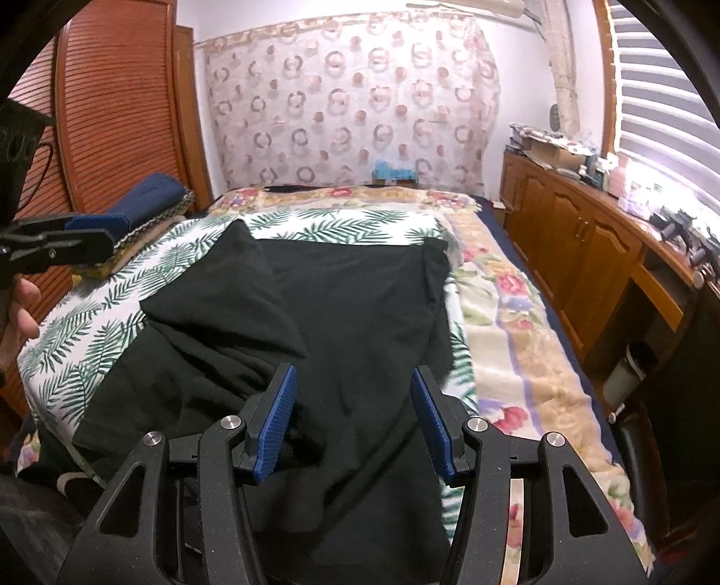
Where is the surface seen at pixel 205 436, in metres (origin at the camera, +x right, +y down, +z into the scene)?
(-0.043, 0.040, 0.066)

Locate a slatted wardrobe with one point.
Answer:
(113,113)

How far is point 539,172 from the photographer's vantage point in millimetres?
1270

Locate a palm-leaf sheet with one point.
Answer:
(90, 324)

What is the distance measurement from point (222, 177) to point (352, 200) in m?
1.523

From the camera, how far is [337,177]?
2048 mm

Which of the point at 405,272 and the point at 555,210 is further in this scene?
the point at 555,210

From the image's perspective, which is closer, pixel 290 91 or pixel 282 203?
pixel 282 203

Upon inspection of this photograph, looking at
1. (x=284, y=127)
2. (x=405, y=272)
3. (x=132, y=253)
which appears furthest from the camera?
(x=284, y=127)

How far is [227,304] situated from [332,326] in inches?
3.47

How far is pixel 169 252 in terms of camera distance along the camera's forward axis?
0.404 m

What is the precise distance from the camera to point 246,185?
2143 mm

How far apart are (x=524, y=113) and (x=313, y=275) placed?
231.5 centimetres

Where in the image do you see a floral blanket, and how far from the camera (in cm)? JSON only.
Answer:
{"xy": [504, 324], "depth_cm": 59.2}

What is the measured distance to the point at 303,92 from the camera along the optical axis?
1.642 m

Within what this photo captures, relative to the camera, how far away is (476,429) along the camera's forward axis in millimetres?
71

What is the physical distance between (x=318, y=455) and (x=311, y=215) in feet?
1.301

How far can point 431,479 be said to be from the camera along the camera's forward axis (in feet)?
0.420

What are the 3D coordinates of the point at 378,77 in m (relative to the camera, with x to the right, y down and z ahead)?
(0.190, -1.605, 1.535)

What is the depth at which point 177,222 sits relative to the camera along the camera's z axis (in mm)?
518

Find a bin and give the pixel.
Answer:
[630,369]
